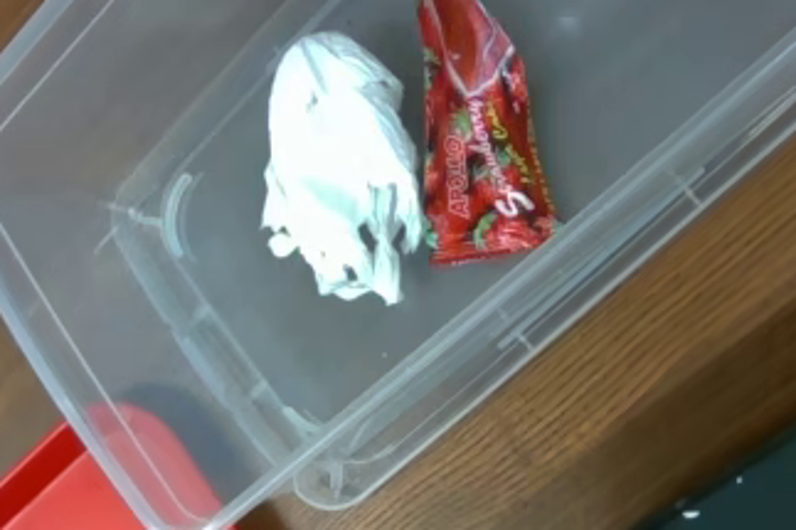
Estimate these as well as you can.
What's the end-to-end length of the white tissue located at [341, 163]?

10.1 centimeters.

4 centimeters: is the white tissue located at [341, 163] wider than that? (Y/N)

Y.

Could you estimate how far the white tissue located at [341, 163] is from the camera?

31.9 centimeters.

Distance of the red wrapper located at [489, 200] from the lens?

31.1 centimeters.

